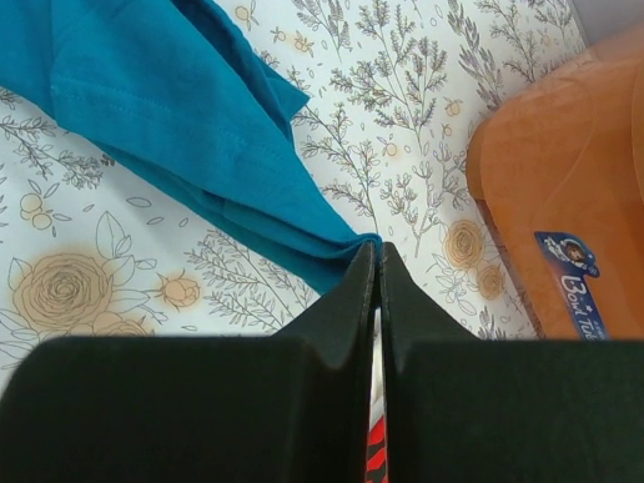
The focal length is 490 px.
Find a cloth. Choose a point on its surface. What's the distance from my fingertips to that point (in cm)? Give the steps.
Where the fingertips would meet: at (377, 253), depth: about 14.9 cm
Cloth: at (109, 35), depth: about 20.7 cm
Forward = object depth - fingertip depth = 20.7 - 14.9 = 5.8 cm
Right of the fingertips: about -11.5 cm
Down from the fingertips: about -8.5 cm
Straight-line distance = sqrt(forward^2 + right^2 + down^2) = sqrt(5.8^2 + (-11.5)^2 + (-8.5)^2) = 15.4 cm
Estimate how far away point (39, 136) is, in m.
0.249
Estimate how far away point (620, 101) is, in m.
0.257
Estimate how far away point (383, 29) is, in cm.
35.9
